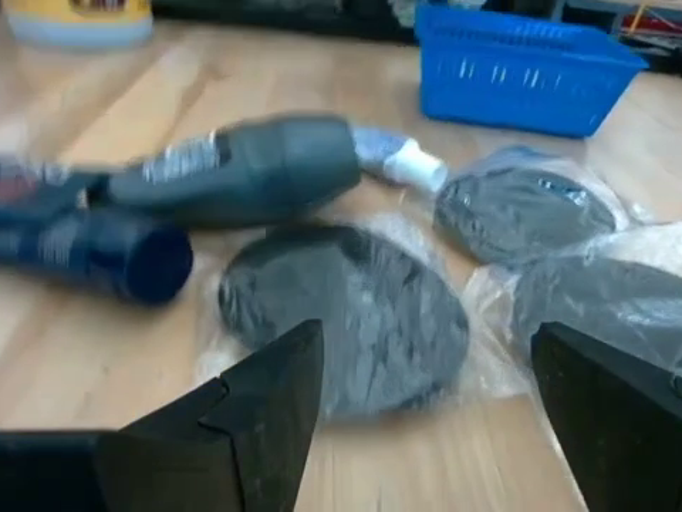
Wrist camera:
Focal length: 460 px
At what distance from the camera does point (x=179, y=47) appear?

40.7 centimetres, roughly.

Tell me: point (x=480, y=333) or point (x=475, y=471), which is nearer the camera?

Looks like point (x=475, y=471).

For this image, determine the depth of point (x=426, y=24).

Around 35.7 centimetres.

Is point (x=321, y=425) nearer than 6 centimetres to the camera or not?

No.

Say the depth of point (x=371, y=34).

Depth: 46.8 centimetres.

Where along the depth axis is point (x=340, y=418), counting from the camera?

Estimated at 13.4 centimetres.

